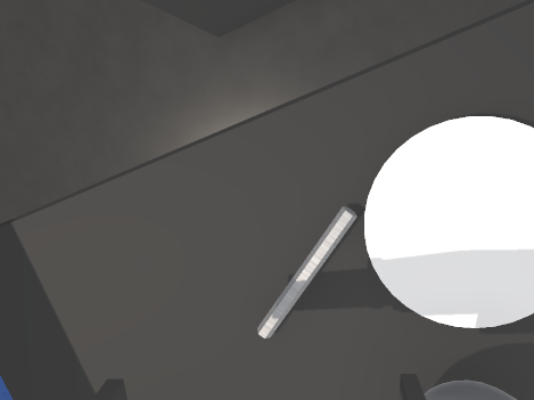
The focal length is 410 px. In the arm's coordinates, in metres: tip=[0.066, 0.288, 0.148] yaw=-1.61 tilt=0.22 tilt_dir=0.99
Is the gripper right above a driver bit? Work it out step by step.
Driver bit: at (306, 271)
Spot straight below the gripper: (300, 323)
Gap right in the image ≈ 0.005 m
Gap up in the image ≈ 0.029 m
Image right, in the arm's axes = (cos(yaw), sin(yaw)) = (cos(-1.61), sin(-1.61)) = (-0.039, -0.999)
Image up, in the arm's axes = (-sin(yaw), cos(yaw)) = (0.999, -0.039)
Move = gap right × image right + gap up × image up = 0.005 × (-0.039, -0.999) + 0.029 × (0.999, -0.039) = (0.029, -0.006) m
New position = tip + move = (0.066, 0.288) + (0.029, -0.006) = (0.095, 0.282) m
Length of the move = √(0.029² + (-0.006)²) = 0.030 m
Lined up (within 0.02 m)? 0.030 ≥ 0.02, so no
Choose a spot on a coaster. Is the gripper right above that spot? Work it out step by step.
Coaster: at (477, 221)
Spot straight below the gripper: (300, 323)
Gap right in the image ≈ 0.078 m
Gap up in the image ≈ 0.055 m
Image right, in the arm's axes = (cos(yaw), sin(yaw)) = (cos(-1.61), sin(-1.61)) = (-0.039, -0.999)
Image up, in the arm's axes = (-sin(yaw), cos(yaw)) = (0.999, -0.039)
Move = gap right × image right + gap up × image up = 0.078 × (-0.039, -0.999) + 0.055 × (0.999, -0.039) = (0.052, -0.080) m
New position = tip + move = (0.066, 0.288) + (0.052, -0.080) = (0.118, 0.208) m
Length of the move = √(0.052² + (-0.080)²) = 0.095 m
Lined up (within 0.02 m)? 0.095 ≥ 0.02, so no
